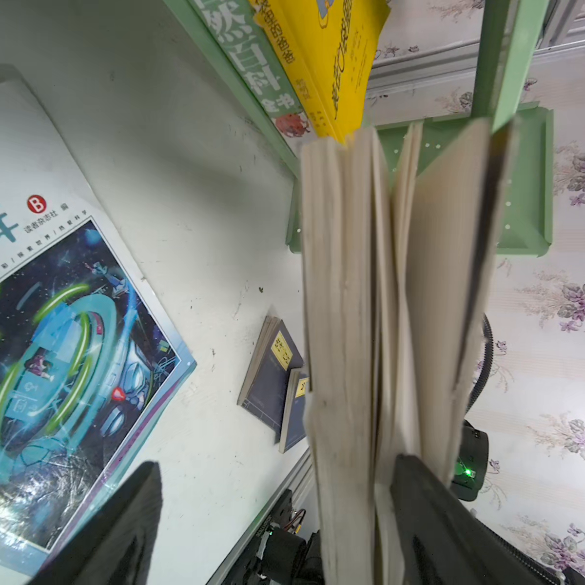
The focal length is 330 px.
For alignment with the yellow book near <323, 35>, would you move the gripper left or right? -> Right.
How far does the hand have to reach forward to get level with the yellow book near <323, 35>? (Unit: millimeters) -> 185 millimeters.
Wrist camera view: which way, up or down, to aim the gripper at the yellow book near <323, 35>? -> Up.
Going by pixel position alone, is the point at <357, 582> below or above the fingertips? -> Below.
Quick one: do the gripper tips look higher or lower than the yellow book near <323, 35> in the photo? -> Lower.
